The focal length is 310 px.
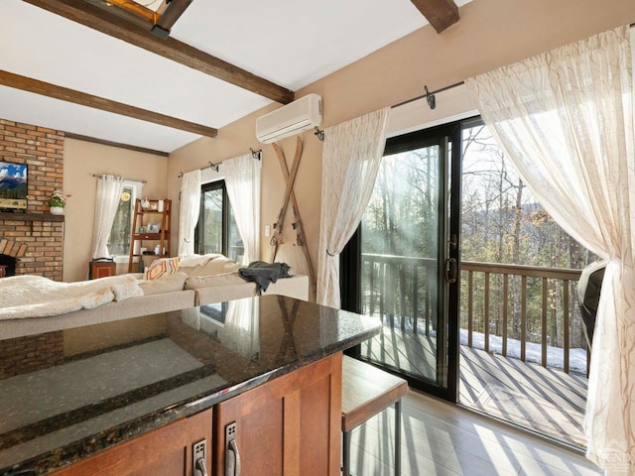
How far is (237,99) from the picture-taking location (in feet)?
11.8

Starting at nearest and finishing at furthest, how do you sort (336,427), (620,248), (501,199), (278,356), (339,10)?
1. (278,356)
2. (336,427)
3. (620,248)
4. (339,10)
5. (501,199)

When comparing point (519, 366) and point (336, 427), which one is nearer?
point (336, 427)

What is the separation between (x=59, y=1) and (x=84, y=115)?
2566 mm

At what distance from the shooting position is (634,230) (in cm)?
148

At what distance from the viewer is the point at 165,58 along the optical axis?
270cm

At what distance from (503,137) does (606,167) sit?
1.68 feet

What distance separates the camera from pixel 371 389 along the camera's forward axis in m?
1.32

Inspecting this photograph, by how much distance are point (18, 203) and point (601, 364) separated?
247 inches

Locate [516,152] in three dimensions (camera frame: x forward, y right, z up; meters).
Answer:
(1.82, 1.16, 0.50)

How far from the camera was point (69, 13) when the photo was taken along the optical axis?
6.75ft

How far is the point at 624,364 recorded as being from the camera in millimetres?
1455

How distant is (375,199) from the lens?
281 cm

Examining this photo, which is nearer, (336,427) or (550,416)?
(336,427)

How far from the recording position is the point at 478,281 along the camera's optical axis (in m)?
3.30

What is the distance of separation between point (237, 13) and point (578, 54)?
2091 millimetres

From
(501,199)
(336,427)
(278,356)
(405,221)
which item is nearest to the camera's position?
(278,356)

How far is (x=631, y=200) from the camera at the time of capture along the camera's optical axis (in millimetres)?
1486

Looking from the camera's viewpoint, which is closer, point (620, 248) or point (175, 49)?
point (620, 248)

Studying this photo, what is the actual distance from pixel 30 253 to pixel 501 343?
20.1 feet

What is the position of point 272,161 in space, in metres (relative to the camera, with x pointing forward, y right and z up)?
(3.70, -0.53, 0.91)

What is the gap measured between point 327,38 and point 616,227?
7.42 ft

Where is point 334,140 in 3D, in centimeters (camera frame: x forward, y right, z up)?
(280, 16, 87)
